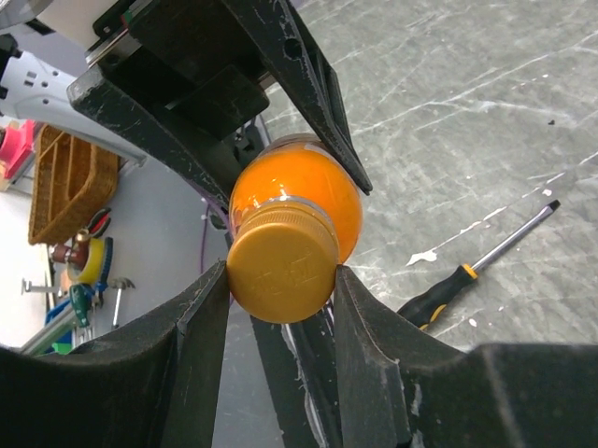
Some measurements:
Report the depth value at pixel <201, 152>.
=> Approximately 21 centimetres.
What's the range from the camera to pixel <488, 317>?
=> Approximately 38 centimetres.
Depth to pixel <379, 95>, please.
=> Approximately 54 centimetres.
Give me the direct distance from pixel <581, 219> to pixel <106, 66>.
=> Approximately 39 centimetres.
